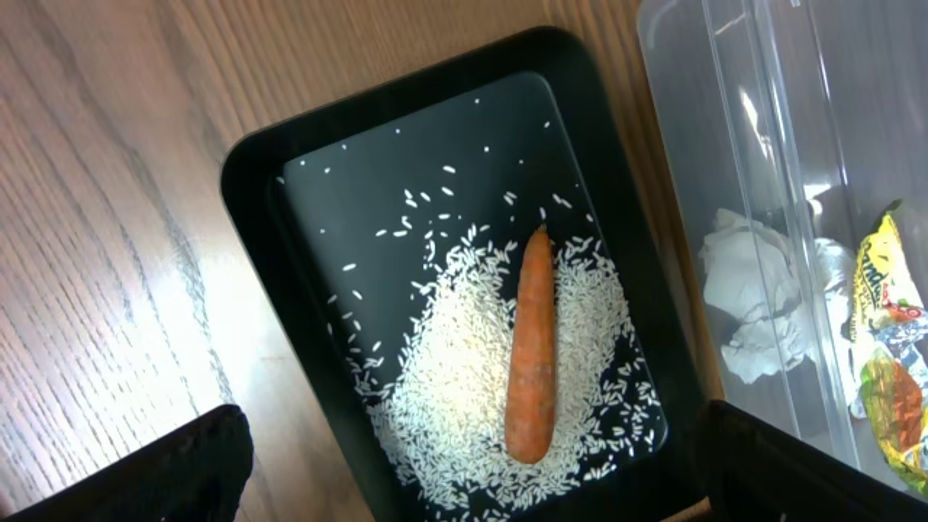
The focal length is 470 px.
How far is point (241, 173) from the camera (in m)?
0.224
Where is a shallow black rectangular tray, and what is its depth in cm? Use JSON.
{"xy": [540, 63], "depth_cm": 25.5}
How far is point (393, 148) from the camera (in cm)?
25.6
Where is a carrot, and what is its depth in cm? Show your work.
Pixel: (532, 384)
Opposite edges: (529, 239), (529, 463)
Apparent size = 463 - 239 = 224 px
True size ≈ 12.5 cm
Depth = focal length * true size / apparent size = 470 * 12.5 / 224 = 26.2 cm
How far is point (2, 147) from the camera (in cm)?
23.4
